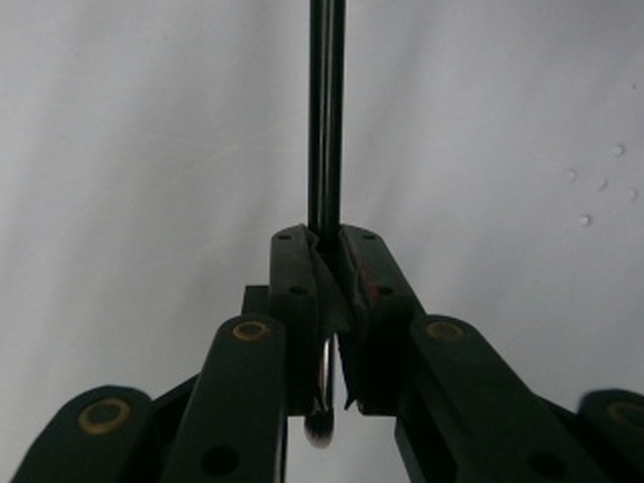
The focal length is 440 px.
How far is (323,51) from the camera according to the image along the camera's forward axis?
0.273ft

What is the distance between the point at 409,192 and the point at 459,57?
0.139 feet

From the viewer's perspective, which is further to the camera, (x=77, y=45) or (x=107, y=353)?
(x=107, y=353)

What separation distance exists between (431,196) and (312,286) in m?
0.078

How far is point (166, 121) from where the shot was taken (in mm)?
138

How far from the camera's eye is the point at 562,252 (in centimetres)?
14.7

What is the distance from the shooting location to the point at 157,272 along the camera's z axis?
0.488ft

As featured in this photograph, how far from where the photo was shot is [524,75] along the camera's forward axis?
0.136 m

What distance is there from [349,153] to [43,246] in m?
0.112

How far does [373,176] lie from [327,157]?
0.055 metres

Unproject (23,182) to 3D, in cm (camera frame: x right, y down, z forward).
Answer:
(-10.4, -2.1, 14.2)

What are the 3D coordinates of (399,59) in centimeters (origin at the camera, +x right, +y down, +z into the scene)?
(2.3, -5.5, 13.5)

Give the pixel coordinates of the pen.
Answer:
(327, 109)

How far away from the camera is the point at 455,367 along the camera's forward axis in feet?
0.215

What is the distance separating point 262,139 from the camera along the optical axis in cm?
14.0

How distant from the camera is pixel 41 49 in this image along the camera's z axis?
0.133 metres
